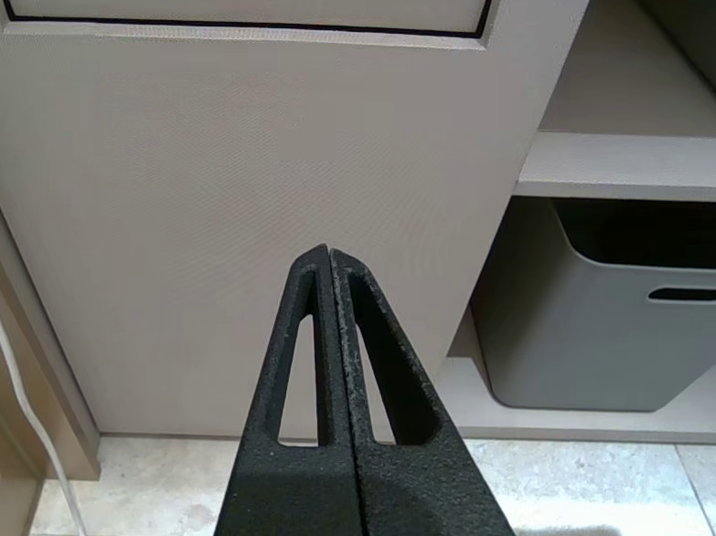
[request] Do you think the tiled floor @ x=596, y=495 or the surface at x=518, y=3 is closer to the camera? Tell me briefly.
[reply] Should be the surface at x=518, y=3.
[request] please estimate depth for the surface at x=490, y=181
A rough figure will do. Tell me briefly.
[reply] Looks like 0.49 m.
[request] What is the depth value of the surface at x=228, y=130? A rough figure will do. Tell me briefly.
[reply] About 0.44 m.
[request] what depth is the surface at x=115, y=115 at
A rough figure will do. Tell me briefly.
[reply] About 0.42 m from the camera.
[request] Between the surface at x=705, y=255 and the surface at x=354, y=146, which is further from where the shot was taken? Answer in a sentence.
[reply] The surface at x=705, y=255 is more distant.
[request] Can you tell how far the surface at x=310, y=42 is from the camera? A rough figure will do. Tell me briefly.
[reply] Somewhere near 0.39 m.
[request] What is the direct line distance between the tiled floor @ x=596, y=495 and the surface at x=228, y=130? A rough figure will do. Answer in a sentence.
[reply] It comes to 0.75 m.
